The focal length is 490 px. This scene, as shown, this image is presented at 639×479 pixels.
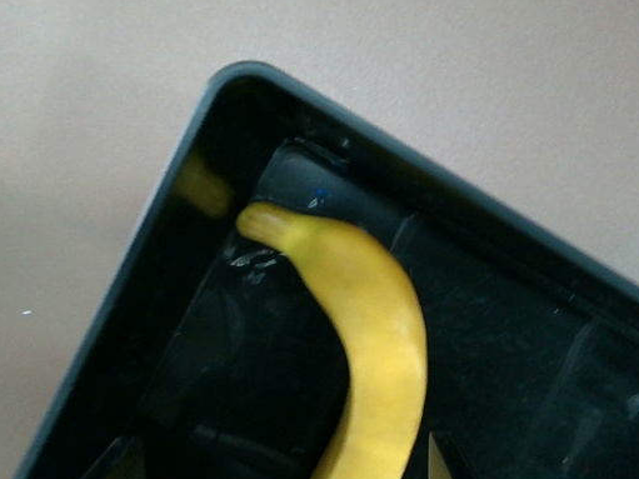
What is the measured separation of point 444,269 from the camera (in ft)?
0.771

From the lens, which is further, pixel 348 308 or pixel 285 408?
pixel 285 408

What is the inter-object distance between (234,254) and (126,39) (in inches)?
4.32

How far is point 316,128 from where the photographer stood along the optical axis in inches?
6.75

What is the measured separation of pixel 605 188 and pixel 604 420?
11.9 centimetres

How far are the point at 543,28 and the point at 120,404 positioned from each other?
0.829ft

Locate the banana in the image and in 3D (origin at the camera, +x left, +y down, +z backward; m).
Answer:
(364, 369), at (-0.019, 0.056, -0.205)

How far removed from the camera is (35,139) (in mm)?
231

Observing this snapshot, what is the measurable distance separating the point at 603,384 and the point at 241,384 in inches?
7.24

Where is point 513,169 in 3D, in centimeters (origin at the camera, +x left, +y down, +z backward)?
(-9.1, -3.3, -22.9)

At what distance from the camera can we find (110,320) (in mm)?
143

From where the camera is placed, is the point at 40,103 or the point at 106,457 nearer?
the point at 106,457

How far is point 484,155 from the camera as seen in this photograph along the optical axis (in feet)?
0.748

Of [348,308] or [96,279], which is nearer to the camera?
[348,308]

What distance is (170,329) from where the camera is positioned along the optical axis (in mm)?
231

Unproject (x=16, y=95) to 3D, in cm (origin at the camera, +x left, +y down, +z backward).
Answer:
(14.2, -6.7, -22.9)

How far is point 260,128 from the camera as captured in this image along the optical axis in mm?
187

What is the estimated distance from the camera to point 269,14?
0.727ft
